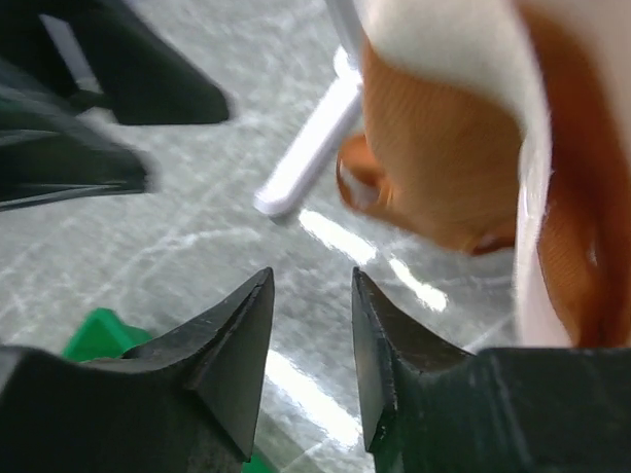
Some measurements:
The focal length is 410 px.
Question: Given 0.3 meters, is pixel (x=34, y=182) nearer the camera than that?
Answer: yes

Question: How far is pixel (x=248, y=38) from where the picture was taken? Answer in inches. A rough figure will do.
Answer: 21 inches

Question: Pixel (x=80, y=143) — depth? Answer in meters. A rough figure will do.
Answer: 0.13 meters

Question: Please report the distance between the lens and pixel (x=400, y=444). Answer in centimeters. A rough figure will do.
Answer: 6 centimeters

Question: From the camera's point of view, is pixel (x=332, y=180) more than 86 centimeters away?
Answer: no

